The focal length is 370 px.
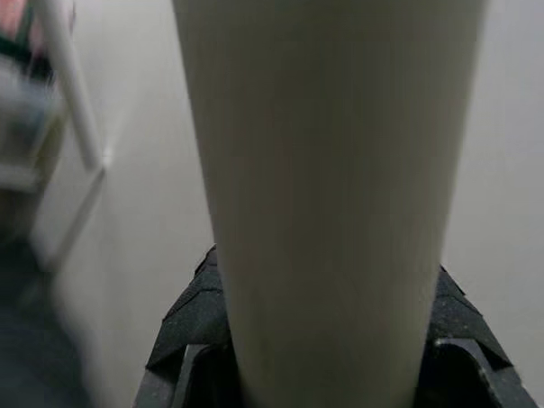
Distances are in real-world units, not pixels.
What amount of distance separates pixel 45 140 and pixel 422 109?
0.733 metres

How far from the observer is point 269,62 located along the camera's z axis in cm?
4.3

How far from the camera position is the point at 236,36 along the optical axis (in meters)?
0.044

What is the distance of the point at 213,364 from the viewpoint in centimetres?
5.9

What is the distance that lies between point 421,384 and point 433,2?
5.8cm

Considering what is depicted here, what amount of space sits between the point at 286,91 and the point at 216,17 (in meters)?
0.013

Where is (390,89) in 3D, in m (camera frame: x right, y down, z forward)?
(0.014, -0.014, 0.043)

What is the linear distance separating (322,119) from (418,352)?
41 mm

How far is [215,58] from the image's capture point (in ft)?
0.153

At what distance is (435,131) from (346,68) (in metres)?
0.015

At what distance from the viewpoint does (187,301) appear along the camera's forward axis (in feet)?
0.223

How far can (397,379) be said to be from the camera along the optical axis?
58 millimetres

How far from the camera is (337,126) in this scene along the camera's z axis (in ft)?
0.148

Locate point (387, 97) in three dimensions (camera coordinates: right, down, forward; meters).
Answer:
(0.014, -0.013, 0.043)

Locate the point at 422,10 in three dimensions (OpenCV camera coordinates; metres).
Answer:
(0.017, -0.022, 0.040)

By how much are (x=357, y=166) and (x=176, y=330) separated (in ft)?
0.135

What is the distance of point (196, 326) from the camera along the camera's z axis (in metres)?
0.063

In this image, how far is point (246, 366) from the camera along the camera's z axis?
5.9cm
